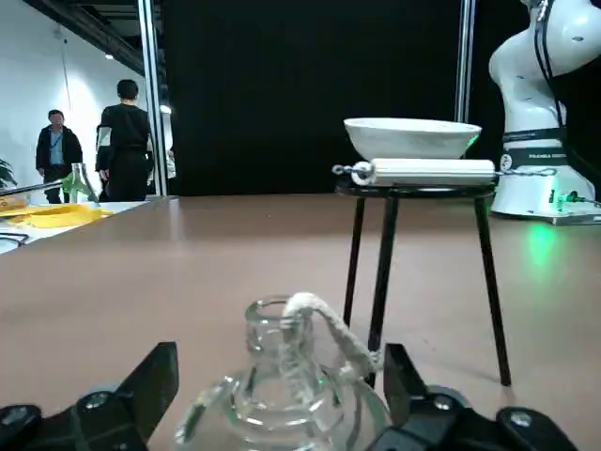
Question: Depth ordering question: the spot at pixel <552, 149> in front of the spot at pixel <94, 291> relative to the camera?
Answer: Nope.

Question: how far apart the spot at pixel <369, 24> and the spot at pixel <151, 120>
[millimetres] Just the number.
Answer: 858

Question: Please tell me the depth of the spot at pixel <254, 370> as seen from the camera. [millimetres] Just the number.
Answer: 191

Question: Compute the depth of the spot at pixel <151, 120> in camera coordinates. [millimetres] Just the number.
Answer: 1320

